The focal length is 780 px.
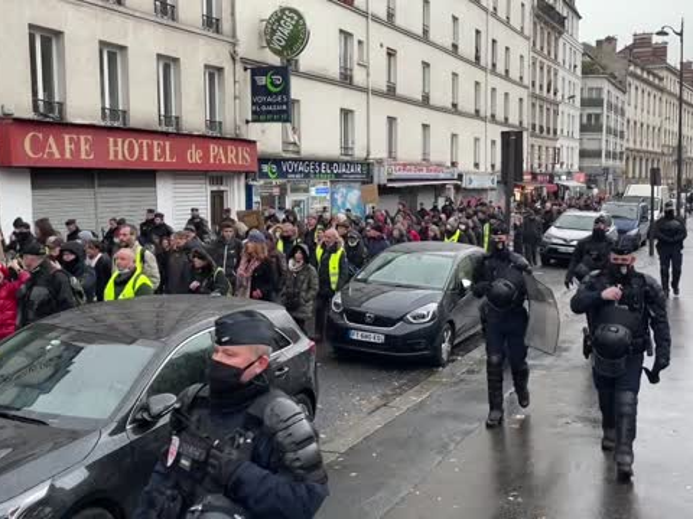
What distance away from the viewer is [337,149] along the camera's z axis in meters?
26.1

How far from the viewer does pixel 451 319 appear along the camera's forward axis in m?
10.2

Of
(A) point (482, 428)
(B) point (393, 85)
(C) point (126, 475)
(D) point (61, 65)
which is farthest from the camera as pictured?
(B) point (393, 85)

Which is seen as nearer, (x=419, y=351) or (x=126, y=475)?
(x=126, y=475)

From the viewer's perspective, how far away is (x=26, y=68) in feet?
49.2

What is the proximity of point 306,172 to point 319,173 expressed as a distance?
75 centimetres

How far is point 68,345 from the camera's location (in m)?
5.10

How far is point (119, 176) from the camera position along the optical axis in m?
17.3

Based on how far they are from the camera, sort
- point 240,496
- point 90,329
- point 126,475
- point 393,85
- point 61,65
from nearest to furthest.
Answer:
point 240,496 < point 126,475 < point 90,329 < point 61,65 < point 393,85

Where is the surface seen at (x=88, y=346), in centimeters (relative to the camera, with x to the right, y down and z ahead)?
(-163, 55, 504)

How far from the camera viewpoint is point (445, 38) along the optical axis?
1397 inches

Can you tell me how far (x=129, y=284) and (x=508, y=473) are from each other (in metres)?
4.22

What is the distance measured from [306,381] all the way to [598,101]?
69.8 m

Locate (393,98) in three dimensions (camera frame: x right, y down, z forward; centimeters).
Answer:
(182, -623, 3021)

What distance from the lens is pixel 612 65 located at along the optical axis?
7767 cm

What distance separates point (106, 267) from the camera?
33.6 ft

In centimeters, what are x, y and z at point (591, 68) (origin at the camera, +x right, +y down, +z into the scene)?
(2229, -1744, 7032)

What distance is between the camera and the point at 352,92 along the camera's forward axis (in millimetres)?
27036

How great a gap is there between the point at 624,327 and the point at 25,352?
434 cm

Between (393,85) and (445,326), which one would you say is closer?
(445,326)

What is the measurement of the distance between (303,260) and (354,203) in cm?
1683

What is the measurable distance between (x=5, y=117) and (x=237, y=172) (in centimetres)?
730

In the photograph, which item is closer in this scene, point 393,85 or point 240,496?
point 240,496
